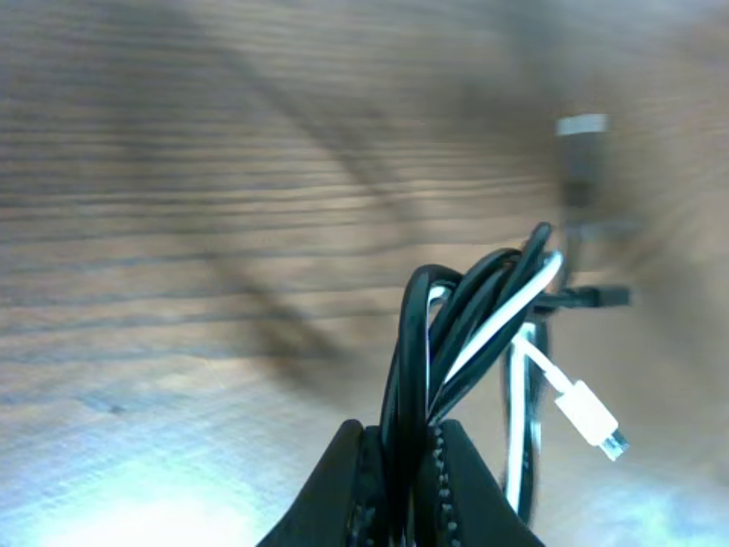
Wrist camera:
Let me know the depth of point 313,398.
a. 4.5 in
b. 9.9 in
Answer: b. 9.9 in
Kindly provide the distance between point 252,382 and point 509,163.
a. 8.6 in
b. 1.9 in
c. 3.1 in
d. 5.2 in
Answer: a. 8.6 in
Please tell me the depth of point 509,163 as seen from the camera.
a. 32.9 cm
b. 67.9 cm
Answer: a. 32.9 cm
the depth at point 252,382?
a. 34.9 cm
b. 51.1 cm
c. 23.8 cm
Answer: c. 23.8 cm
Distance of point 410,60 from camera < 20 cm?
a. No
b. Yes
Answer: a. No
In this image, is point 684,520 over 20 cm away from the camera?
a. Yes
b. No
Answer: a. Yes
